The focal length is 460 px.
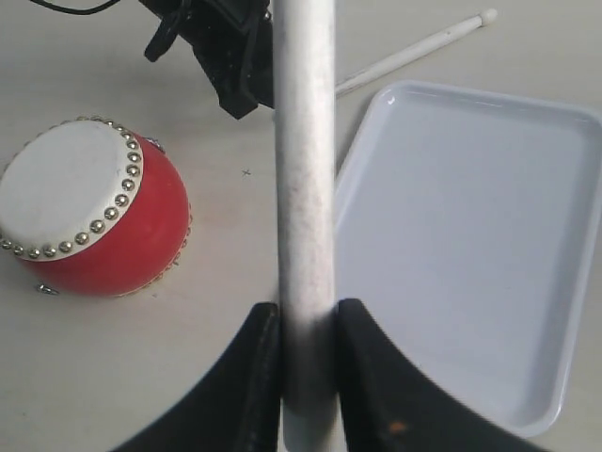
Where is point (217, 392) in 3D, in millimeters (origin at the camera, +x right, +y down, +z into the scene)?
(-14, 30, 78)

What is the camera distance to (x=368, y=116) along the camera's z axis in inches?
16.93

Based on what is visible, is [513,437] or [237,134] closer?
[513,437]

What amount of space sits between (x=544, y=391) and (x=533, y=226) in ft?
0.388

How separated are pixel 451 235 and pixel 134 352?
27.4cm

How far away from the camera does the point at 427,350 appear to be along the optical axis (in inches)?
12.96

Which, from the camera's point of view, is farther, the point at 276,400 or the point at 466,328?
the point at 466,328

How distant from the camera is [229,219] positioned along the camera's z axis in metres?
0.422

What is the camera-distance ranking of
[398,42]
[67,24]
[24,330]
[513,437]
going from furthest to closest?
[67,24], [398,42], [24,330], [513,437]

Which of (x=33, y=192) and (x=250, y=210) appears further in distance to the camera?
(x=250, y=210)

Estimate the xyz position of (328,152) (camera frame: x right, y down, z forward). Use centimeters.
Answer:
(0.6, -1.2, 10.1)

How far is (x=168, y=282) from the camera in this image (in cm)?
40.7

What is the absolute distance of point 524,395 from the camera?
0.303 metres

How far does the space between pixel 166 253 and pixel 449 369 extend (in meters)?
0.233

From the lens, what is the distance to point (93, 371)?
0.385m

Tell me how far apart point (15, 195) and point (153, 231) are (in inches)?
4.14

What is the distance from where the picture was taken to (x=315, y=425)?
108 millimetres

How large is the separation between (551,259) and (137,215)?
303 mm

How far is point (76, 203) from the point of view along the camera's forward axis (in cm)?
33.3

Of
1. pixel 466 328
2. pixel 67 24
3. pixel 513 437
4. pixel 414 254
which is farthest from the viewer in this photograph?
pixel 67 24

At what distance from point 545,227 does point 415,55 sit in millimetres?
209

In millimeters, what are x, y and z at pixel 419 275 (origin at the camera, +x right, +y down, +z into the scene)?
(92, 51, 355)

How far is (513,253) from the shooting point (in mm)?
347
